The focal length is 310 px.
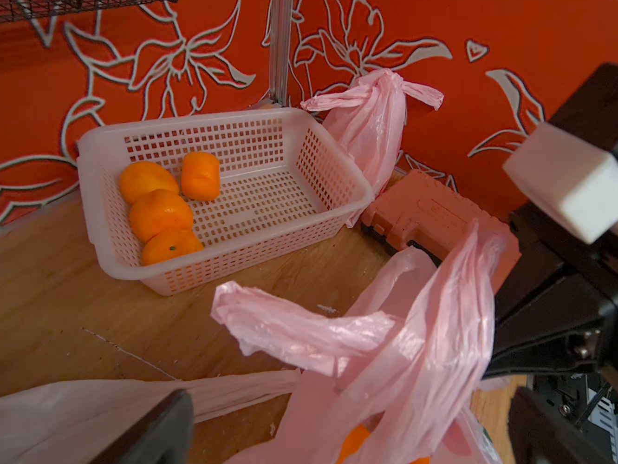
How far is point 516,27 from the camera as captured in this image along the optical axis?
0.502 metres

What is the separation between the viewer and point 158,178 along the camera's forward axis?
0.481 metres

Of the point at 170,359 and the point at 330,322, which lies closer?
the point at 330,322

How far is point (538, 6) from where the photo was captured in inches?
18.53

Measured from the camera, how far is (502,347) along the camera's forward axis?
0.153 m

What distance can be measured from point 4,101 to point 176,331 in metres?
0.342

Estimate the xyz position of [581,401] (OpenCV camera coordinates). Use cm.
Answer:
(37.8, 22.1, 38.9)

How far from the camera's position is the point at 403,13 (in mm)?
597

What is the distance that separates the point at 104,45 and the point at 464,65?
0.614m

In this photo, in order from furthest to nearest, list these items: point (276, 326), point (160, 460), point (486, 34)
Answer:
point (486, 34), point (276, 326), point (160, 460)

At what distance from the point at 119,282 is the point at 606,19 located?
80.9cm

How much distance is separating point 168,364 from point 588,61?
2.495 feet

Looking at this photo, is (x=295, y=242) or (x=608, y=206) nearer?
(x=608, y=206)

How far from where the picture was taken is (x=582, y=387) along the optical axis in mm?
401

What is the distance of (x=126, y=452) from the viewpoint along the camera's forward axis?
77mm

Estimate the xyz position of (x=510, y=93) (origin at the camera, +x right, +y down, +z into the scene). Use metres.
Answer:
(0.394, -0.253, 0.558)

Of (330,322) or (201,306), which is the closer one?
(330,322)

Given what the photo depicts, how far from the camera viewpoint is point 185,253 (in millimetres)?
420

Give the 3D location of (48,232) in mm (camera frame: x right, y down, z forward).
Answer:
(-352, -1, 483)

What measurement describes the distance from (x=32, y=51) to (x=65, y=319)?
0.315 meters

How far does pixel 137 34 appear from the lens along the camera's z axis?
531 millimetres

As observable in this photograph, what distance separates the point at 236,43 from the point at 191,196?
14.77 inches

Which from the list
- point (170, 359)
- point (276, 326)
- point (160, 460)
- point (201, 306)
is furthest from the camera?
point (201, 306)
